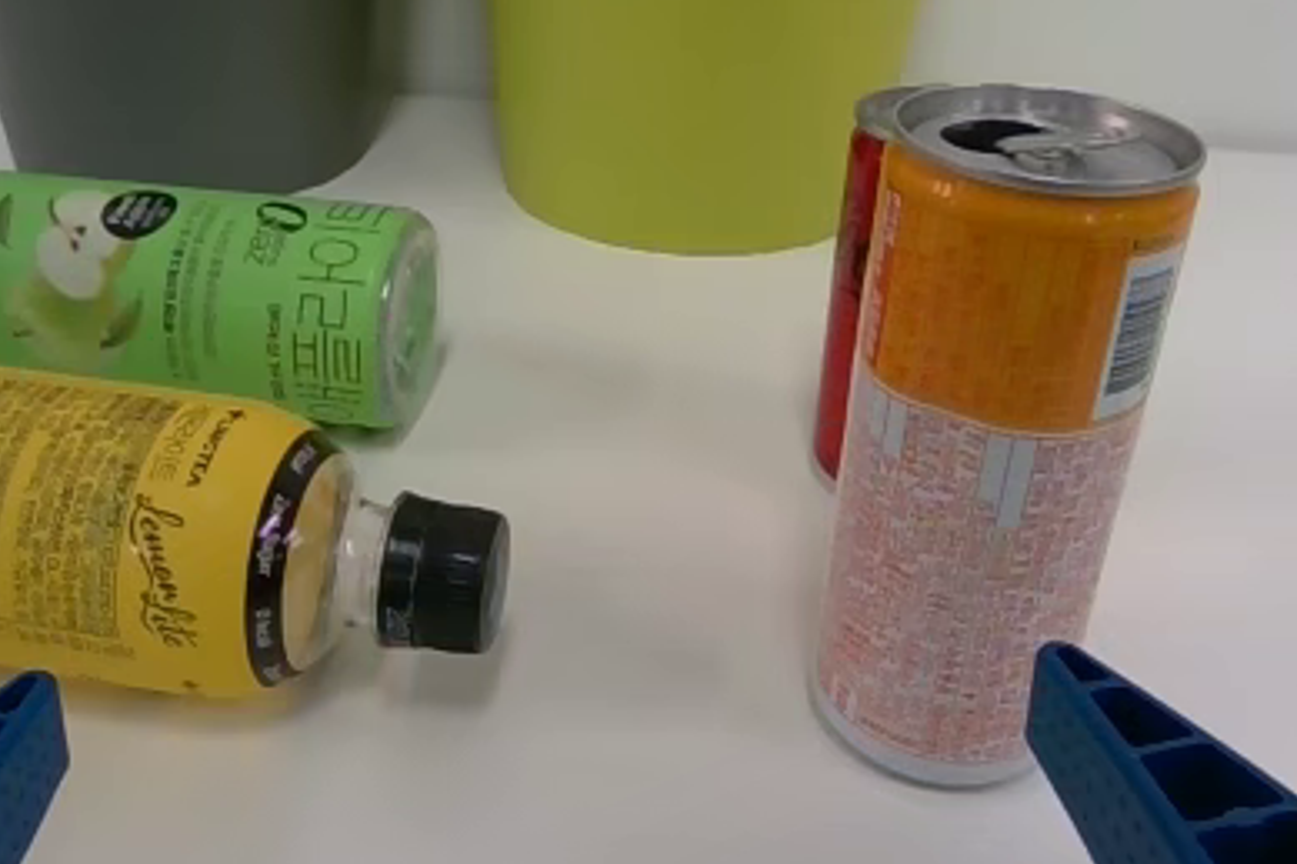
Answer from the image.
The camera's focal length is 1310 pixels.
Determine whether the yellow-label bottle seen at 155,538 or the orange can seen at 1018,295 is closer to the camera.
the orange can
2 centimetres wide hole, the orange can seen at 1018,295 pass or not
no
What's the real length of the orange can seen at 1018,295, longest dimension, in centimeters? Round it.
14 centimetres
